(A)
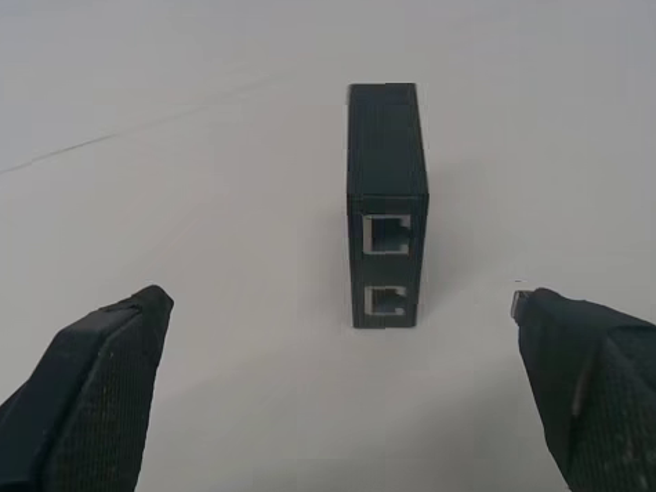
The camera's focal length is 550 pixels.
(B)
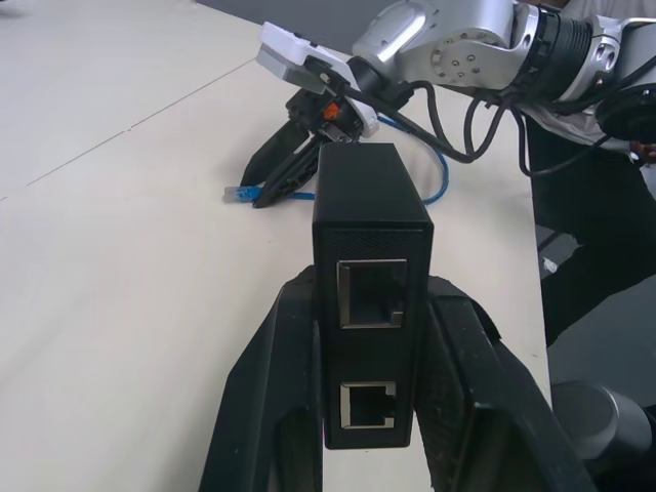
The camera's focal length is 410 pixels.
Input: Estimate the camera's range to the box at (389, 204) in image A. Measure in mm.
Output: 126 mm
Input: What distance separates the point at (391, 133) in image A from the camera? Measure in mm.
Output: 139 mm
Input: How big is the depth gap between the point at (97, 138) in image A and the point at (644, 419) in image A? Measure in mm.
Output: 183 mm
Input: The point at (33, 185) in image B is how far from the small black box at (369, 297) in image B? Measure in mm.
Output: 309 mm
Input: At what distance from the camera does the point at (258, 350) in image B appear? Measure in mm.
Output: 68 mm
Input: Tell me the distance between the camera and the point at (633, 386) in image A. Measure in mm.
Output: 67 mm
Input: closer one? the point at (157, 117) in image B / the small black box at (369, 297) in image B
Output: the small black box at (369, 297) in image B
